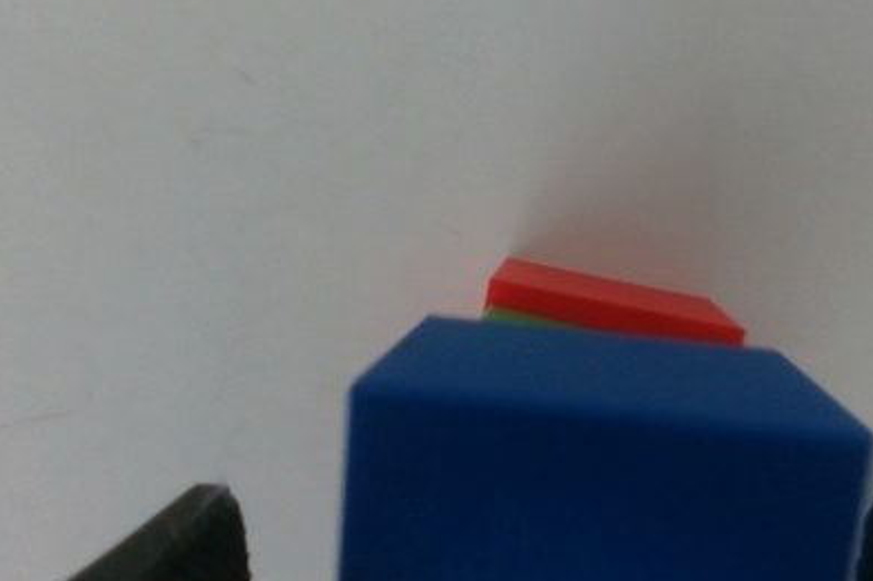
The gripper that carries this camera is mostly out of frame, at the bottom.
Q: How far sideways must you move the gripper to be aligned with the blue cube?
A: 0.3 inches to the right or so.
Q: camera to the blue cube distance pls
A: The blue cube sits about 4.7 inches away.
